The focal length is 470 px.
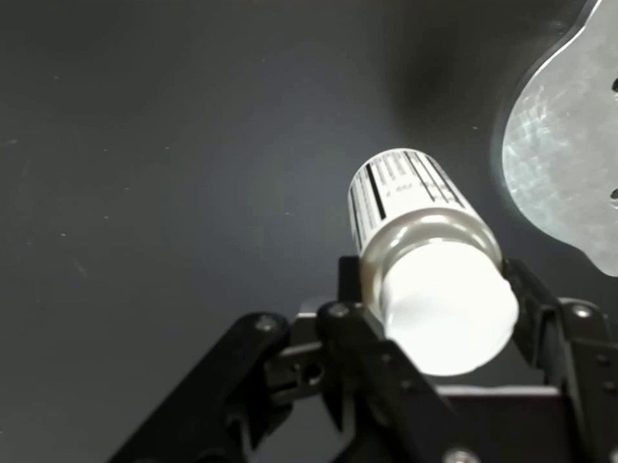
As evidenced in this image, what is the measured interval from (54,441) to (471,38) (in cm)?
55.7

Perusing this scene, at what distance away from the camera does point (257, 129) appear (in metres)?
0.338

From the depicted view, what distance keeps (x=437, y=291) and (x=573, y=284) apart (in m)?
0.266

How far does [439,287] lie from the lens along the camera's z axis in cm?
13.5

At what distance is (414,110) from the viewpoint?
312 millimetres

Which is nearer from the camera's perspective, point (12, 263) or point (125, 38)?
point (125, 38)

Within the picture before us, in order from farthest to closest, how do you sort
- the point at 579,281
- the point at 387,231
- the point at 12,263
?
1. the point at 12,263
2. the point at 579,281
3. the point at 387,231

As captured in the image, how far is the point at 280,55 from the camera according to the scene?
314 mm

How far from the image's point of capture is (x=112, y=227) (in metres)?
0.395

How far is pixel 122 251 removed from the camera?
1.326ft

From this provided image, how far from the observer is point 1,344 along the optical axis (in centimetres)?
47.4

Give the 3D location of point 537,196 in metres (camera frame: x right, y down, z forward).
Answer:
(0.151, -0.023, 0.300)

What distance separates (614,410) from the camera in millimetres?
77

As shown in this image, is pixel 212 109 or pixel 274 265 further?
pixel 274 265

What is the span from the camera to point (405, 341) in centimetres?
14.0

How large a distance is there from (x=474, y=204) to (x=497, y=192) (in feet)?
0.059

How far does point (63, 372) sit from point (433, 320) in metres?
0.449

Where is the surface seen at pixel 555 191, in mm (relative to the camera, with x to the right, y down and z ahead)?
(161, -26, 297)

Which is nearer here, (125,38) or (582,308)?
(582,308)

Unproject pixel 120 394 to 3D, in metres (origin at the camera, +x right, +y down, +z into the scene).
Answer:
(-0.183, 0.159, 0.477)

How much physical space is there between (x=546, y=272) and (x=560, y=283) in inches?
0.56

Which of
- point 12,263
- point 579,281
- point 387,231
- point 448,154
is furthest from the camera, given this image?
point 12,263

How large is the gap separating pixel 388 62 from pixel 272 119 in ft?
0.288
